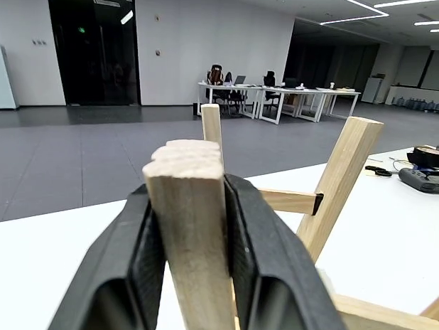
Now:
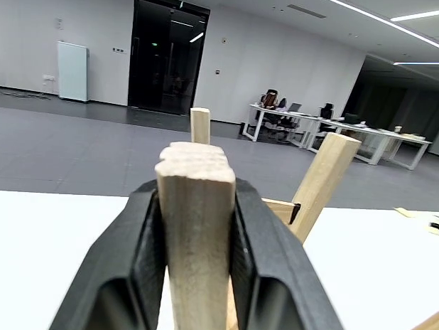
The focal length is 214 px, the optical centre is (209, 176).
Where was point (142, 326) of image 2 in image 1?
on the gripper
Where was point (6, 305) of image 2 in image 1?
out of view
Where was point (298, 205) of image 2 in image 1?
moved
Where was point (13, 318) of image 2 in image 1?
out of view
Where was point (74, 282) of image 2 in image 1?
on the gripper
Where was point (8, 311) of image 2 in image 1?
out of view
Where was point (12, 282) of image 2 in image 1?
out of view
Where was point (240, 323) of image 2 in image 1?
on the gripper
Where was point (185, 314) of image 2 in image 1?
on the gripper
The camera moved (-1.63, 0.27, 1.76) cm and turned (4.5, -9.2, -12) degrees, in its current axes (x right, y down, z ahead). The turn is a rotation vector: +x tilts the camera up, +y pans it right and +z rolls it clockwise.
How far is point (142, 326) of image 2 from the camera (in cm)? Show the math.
In image 1: it moves with the camera, so can't triangulate
Estimated depth ≈ 6.4 cm
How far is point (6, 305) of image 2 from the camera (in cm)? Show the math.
In image 1: out of view, so can't triangulate
Estimated depth ≈ 22.8 cm
